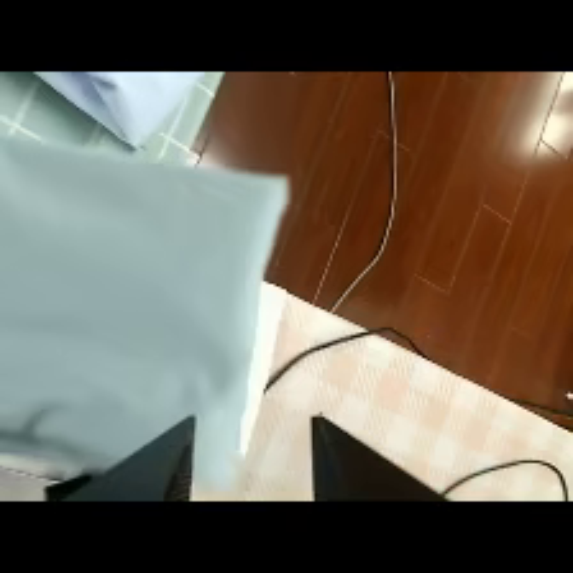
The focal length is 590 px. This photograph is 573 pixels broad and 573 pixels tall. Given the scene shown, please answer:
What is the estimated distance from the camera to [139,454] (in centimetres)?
15.8

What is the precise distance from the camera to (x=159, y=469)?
14.9 cm

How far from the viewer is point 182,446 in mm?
167

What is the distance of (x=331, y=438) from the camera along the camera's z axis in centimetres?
17.2

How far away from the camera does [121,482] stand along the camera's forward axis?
0.457 feet
